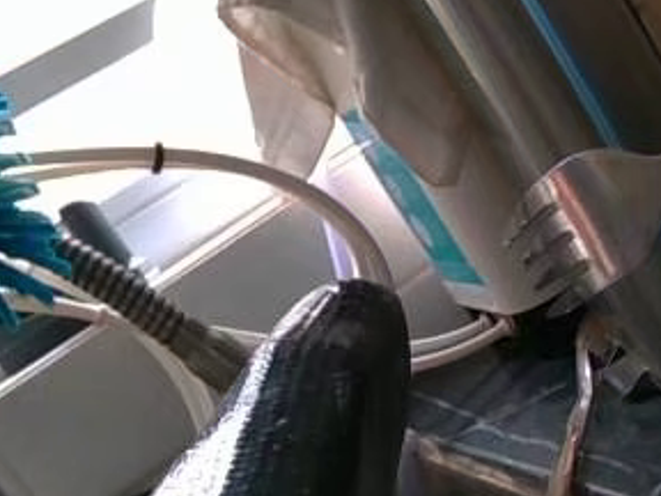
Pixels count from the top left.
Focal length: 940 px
measured depth of the point at (480,14): 0.304 m.
the point at (331,368) range from camera: 0.077 m.
viewer distance to the point at (652,444): 0.309 m.
viewer distance to the point at (480,269): 0.431 m.
the point at (92,377) depth value: 0.493 m.
viewer distance to the point at (161,63): 0.541 m.
estimated 3D distance, the point at (480,269) to the point at (494,361): 0.066 m.
